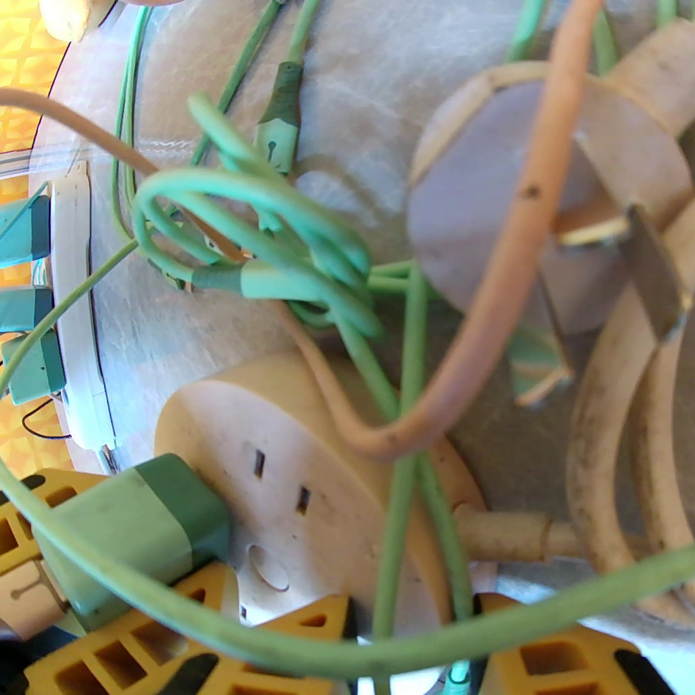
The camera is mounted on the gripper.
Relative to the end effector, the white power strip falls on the left.
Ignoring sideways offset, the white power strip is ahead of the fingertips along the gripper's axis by 0.157 meters.
